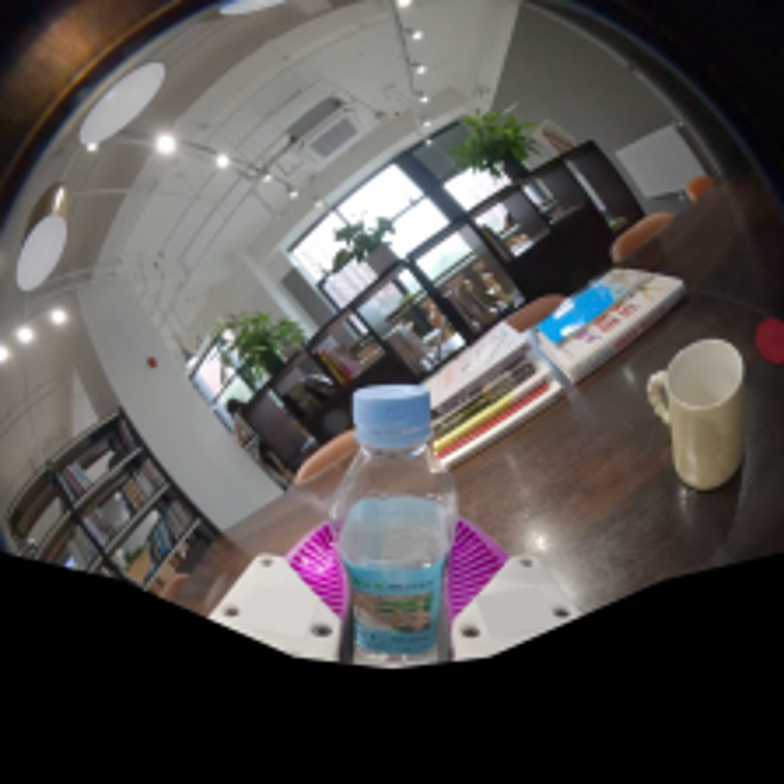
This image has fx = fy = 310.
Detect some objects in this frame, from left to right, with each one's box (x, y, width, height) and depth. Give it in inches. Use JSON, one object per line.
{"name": "green potted plant", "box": [214, 312, 90, 73], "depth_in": 70.6}
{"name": "orange chair", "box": [294, 430, 66, 56], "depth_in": 40.7}
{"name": "green potted plant", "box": [332, 217, 64, 56], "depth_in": 65.7}
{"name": "book", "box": [424, 322, 108, 94], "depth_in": 21.7}
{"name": "orange chair", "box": [508, 294, 56, 38], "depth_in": 30.2}
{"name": "book", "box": [532, 273, 154, 109], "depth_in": 13.6}

